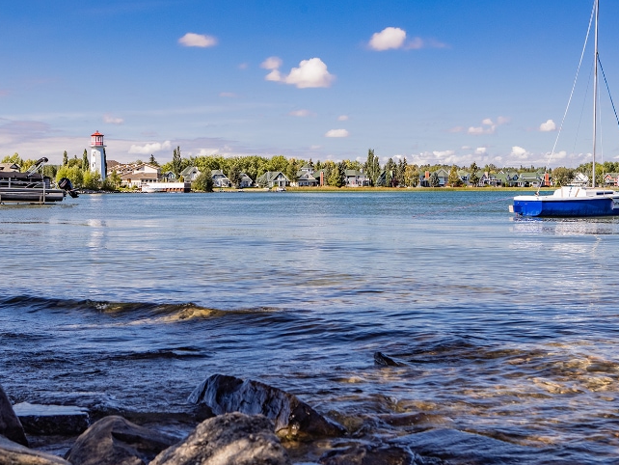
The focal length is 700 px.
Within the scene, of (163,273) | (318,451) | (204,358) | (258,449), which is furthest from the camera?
(163,273)

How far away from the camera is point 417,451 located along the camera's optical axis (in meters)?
5.95

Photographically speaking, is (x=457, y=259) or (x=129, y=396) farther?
(x=457, y=259)

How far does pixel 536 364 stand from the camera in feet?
29.6

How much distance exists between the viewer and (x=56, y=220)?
57.9 metres

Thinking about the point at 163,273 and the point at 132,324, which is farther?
the point at 163,273

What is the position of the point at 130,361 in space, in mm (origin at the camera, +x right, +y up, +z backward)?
(-2376, -1710, -9312)

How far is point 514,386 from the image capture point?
8.04 metres

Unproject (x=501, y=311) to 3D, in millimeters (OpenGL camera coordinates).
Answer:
(3770, -1541, -13674)

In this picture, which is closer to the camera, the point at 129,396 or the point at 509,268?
the point at 129,396

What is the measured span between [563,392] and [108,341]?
6.61m

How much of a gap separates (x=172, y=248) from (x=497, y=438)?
25.8m

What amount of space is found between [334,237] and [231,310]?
2482 centimetres

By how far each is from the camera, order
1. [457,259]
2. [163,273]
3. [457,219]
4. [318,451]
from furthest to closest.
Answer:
[457,219], [457,259], [163,273], [318,451]

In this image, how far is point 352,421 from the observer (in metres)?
6.76

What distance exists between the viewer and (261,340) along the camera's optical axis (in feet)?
35.8

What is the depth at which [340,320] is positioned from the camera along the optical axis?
12.5 meters

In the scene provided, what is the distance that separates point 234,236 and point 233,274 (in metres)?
18.7

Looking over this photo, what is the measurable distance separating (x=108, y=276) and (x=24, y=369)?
11.6 metres

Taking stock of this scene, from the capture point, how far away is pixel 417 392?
776 centimetres

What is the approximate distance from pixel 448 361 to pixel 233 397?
3.65 metres

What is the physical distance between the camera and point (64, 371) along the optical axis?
28.3 feet

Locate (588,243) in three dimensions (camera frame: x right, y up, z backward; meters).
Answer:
(13.81, -0.55, -34.45)
